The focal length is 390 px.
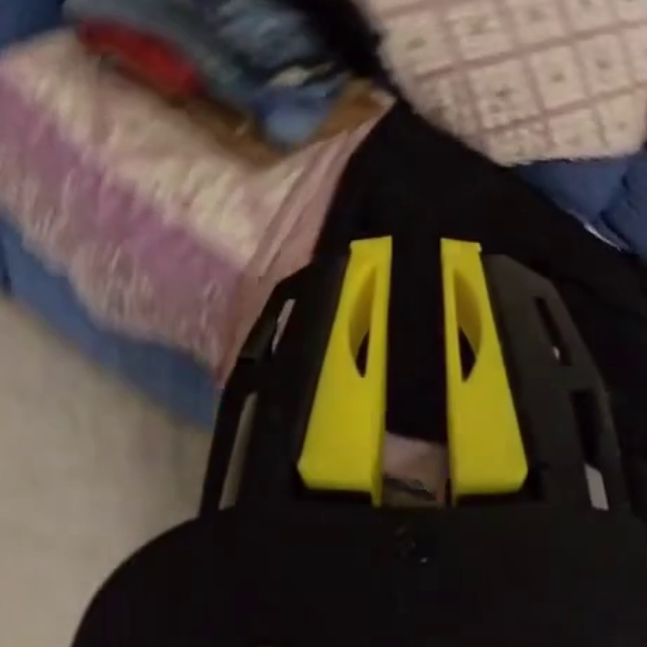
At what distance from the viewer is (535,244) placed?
2.477 feet

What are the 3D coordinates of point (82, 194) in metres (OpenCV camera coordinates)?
(-0.349, -0.159, 0.494)

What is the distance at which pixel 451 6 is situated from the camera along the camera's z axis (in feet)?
2.770

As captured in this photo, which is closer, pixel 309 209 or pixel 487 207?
pixel 309 209

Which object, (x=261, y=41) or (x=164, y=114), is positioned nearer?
(x=261, y=41)

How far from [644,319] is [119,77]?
1.194m

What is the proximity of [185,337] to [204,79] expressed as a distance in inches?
14.08

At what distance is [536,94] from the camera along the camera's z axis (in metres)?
0.904

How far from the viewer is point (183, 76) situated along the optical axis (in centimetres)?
46.2

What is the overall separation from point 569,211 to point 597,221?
0.182 m

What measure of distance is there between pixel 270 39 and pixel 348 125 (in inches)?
14.53

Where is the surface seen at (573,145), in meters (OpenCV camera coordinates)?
(0.753, -0.530, 0.951)

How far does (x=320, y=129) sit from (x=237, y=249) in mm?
362

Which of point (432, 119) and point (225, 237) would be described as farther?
point (432, 119)

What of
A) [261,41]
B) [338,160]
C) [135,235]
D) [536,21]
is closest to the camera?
[261,41]

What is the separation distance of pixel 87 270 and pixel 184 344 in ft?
0.599

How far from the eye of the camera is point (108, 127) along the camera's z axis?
19.50 inches

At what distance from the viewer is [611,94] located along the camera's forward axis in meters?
0.873

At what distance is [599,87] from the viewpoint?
0.868 meters

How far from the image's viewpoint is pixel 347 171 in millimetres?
648

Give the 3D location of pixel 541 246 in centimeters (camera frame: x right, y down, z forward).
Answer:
(47.1, -15.8, 75.8)

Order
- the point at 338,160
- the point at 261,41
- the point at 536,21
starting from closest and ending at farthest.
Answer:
the point at 261,41, the point at 338,160, the point at 536,21

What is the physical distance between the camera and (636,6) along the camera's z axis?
2.390 feet
